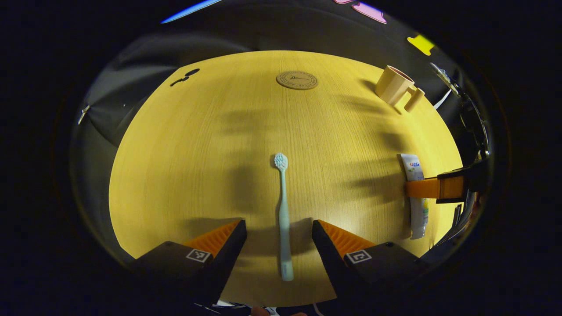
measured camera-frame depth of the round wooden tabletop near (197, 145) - 18.5 cm
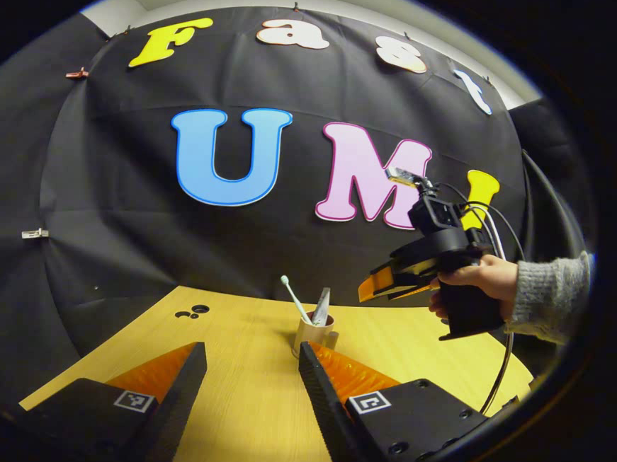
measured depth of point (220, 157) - 54.6 cm
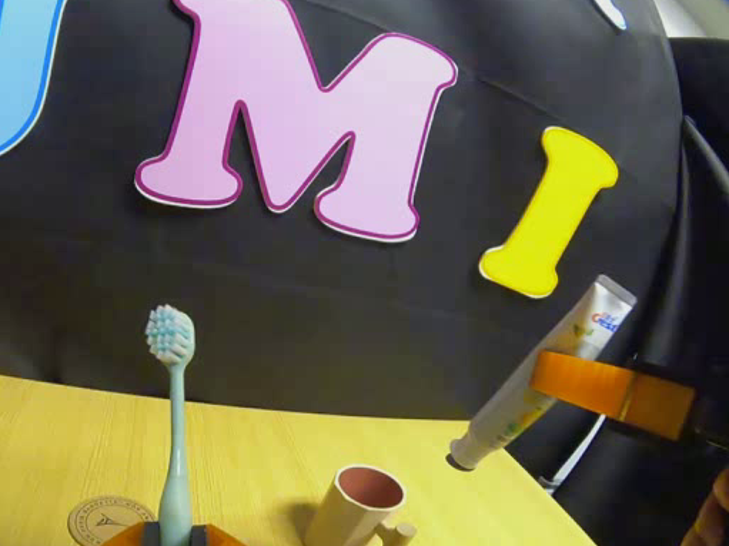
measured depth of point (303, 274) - 58.7 cm
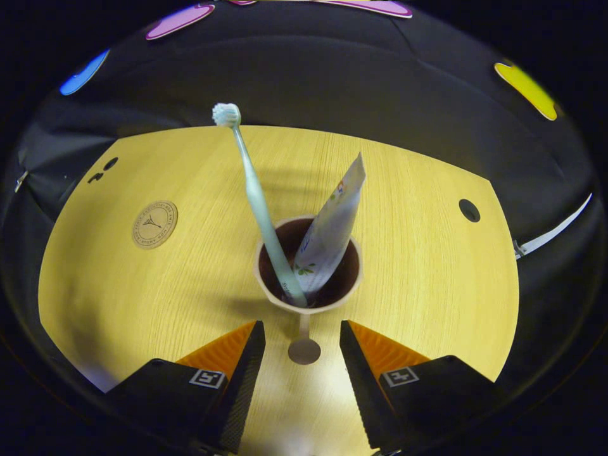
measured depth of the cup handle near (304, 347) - 11.3 cm
